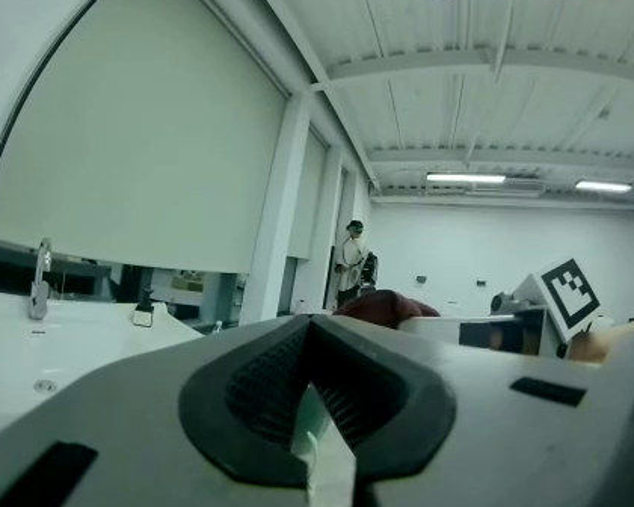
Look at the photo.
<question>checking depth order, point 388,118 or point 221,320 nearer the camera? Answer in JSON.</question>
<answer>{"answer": "point 221,320"}</answer>
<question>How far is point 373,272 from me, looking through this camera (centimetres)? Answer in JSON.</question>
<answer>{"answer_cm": 273}</answer>
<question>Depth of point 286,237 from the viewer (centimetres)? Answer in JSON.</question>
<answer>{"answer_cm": 182}</answer>
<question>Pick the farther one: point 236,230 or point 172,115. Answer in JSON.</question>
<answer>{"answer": "point 236,230"}</answer>
